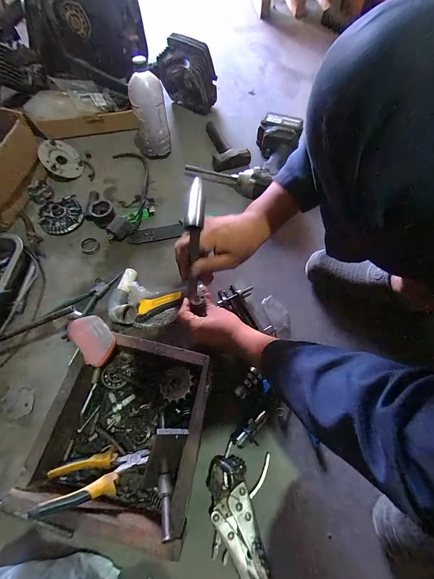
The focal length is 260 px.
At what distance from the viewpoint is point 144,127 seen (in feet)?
2.176

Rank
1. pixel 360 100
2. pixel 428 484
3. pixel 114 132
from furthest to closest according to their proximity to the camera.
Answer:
pixel 114 132, pixel 360 100, pixel 428 484

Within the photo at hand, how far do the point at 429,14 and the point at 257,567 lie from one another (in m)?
0.599

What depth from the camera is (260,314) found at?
53.3 centimetres

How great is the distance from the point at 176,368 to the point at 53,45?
3.668ft

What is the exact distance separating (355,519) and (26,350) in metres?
0.617

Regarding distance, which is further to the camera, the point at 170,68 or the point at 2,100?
the point at 2,100

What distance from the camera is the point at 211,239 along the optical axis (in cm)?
34.1

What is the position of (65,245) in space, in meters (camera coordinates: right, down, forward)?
(-0.348, -0.100, 0.605)

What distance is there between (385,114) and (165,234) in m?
0.485

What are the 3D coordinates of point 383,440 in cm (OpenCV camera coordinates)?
(13.5, 12.2, 21.4)

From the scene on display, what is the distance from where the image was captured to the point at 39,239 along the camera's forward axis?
58.8cm

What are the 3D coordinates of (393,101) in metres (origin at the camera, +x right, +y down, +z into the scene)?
(0.151, -0.161, 0.226)

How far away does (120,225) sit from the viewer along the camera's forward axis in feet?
1.969

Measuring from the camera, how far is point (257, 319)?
0.524 m

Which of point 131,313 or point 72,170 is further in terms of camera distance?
point 72,170

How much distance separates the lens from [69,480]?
1.297 ft

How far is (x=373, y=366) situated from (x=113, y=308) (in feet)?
1.433

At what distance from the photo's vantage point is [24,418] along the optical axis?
0.451 meters

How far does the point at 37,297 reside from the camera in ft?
1.797

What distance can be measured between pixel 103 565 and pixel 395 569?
40.2 cm

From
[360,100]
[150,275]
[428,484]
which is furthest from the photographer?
[150,275]
